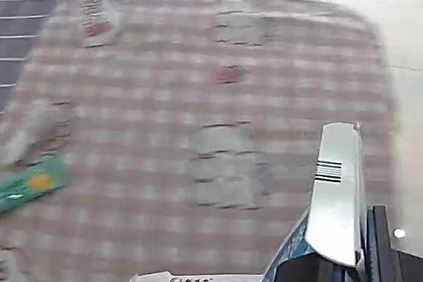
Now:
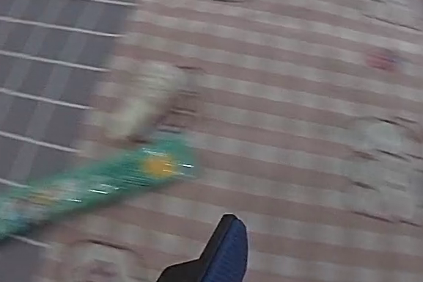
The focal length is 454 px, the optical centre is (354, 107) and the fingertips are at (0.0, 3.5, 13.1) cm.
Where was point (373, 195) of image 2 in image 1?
[212, 188]
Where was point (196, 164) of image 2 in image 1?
[67, 177]
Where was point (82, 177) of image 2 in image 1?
out of view
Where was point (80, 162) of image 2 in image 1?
out of view
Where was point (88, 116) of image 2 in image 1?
out of view
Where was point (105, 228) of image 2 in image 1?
[0, 234]
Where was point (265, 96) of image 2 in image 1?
[124, 118]
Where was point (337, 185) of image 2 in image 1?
[182, 183]
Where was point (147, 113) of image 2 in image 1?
[30, 142]
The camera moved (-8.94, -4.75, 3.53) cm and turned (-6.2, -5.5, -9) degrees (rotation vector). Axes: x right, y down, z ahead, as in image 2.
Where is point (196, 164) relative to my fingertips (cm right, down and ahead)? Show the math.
Same point in image 1: (67, 177)
Lens distortion: noticeable, but triangulation still works here
Corrected for the turn = (67, 177) rotated by (6.2, 5.5, 9) degrees = (123, 85)
Disparity in y = 85 - 164 = -79 px
Pixels from centre = 85 - 107 = -22 px
Depth = (focal length * move down - pixels from centre * move ahead) / disparity = (454 * (-4.75) - (-22) * 3.53) / (-79) = (-2156.5 - (-77.66)) / (-79) = -2078.84 / (-79) = 26.3 cm
Right of the camera ~ -9.6 cm
Down from the camera ~ 3.5 cm
From the fingertips = (right, down, depth) - fingertips = (-9.6, 3.5, 26.3) - (0.0, 3.5, 13.1) = (-9.6, 0.0, 13.2) cm
Would the fingertips close on that exact spot? no
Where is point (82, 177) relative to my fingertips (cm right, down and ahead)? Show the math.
Same point in image 1: out of view, so can't triangulate
Depth by eye ~ 24.4 cm
Right of the camera ~ -17.0 cm
Down from the camera ~ 4.4 cm
From the fingertips = (right, down, depth) - fingertips = (-17.0, 4.4, 24.4) - (0.0, 3.5, 13.1) = (-17.0, 0.9, 11.3) cm
Would the fingertips close on that exact spot? no
